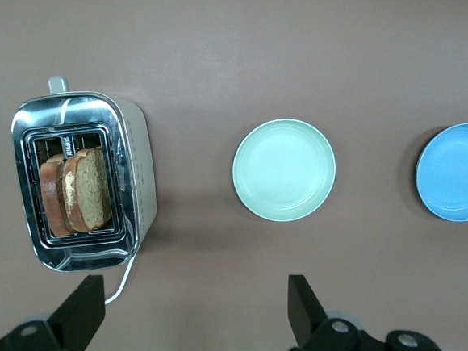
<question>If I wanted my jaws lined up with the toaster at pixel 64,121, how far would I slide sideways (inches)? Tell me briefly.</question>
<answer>Probably 7.5 inches left.</answer>
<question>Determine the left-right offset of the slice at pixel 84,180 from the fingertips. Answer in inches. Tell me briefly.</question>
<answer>6.3 inches left, more or less.</answer>
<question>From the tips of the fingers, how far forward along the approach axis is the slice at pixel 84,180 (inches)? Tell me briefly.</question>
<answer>Close to 9.2 inches.</answer>
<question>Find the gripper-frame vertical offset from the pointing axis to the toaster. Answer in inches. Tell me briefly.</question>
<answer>Moving 3.8 inches up aligns it.</answer>
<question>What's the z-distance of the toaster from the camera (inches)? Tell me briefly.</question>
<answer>The depth is 16.1 inches.</answer>
